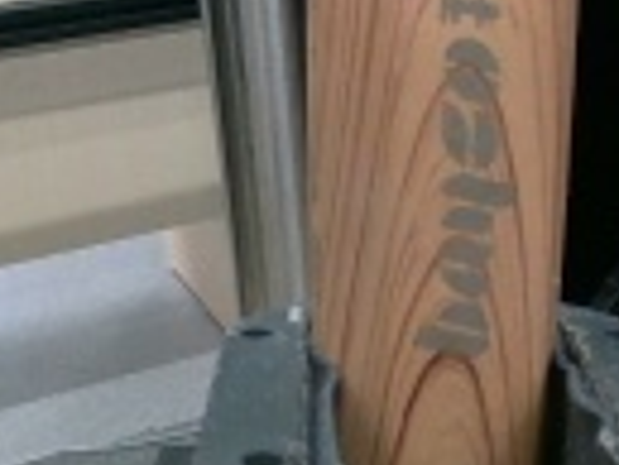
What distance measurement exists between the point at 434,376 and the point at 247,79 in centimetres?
9.6

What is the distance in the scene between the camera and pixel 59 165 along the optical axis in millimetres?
1539

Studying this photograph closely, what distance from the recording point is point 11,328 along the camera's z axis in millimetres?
2041

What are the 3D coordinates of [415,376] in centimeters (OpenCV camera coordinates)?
(0.9, 1.3, 9.1)

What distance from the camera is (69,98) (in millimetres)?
1511

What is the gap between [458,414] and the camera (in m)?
0.09

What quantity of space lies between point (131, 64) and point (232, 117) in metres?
1.39

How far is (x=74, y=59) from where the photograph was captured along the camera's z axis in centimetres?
149.5

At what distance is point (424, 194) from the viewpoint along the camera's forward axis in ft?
0.29

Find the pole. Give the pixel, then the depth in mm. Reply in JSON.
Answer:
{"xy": [247, 31], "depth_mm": 173}

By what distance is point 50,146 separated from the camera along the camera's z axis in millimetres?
1523

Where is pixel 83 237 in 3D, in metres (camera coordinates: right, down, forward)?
(-0.340, 0.010, 1.597)

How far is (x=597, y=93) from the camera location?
144.4 centimetres

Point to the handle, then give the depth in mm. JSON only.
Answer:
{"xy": [443, 194], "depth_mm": 90}
